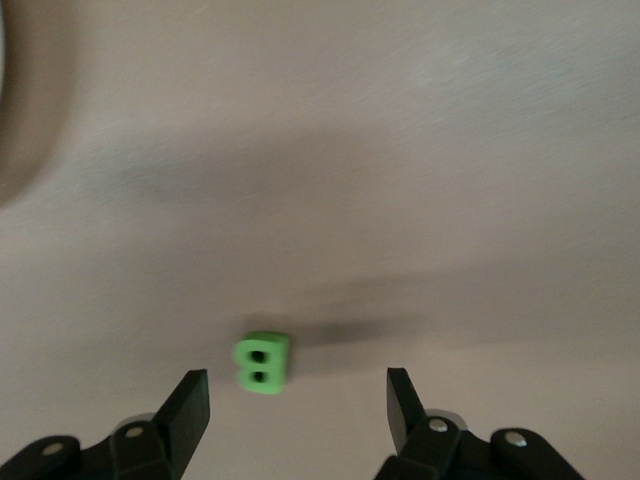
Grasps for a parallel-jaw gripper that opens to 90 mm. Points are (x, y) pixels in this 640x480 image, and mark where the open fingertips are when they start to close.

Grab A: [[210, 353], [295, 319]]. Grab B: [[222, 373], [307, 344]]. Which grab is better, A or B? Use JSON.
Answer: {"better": "B", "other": "slips"}

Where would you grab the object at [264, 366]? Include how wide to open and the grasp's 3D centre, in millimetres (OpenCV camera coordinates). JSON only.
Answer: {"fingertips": [[217, 355], [305, 364]], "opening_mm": 47, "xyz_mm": [-32, 62, 202]}

